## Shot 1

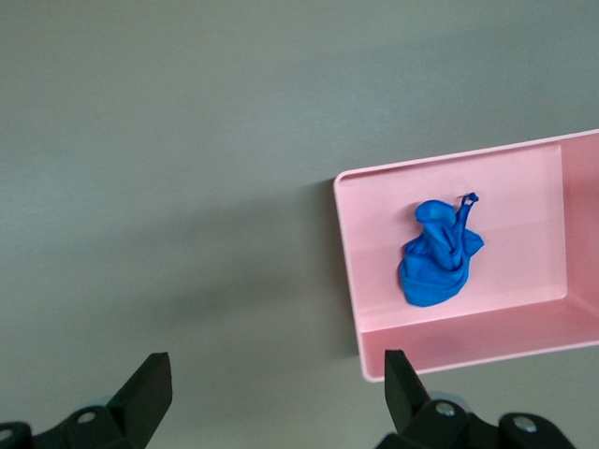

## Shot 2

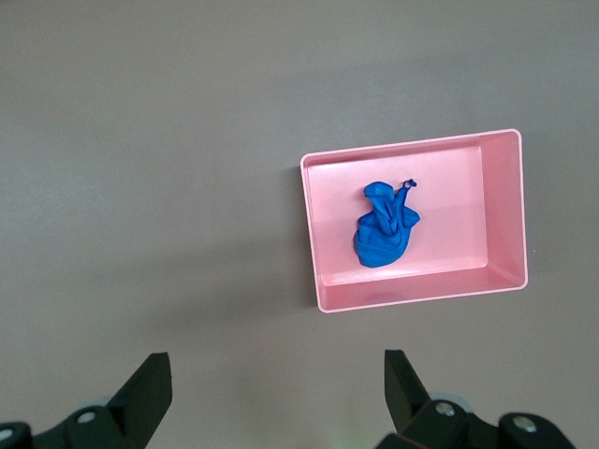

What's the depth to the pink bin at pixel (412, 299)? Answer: Around 554 millimetres
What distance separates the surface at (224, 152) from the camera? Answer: Around 616 millimetres
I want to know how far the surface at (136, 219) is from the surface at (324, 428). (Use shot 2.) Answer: Around 521 millimetres
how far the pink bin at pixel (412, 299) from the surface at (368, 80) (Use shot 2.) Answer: Around 362 millimetres
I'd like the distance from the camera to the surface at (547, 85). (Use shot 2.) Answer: Around 597 millimetres
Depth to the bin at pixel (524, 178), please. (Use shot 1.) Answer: Around 470 millimetres
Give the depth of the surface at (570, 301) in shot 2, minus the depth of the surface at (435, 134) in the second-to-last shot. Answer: 191 millimetres
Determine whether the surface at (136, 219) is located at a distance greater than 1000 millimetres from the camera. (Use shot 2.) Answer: No
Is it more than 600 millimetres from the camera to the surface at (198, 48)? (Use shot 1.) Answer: No
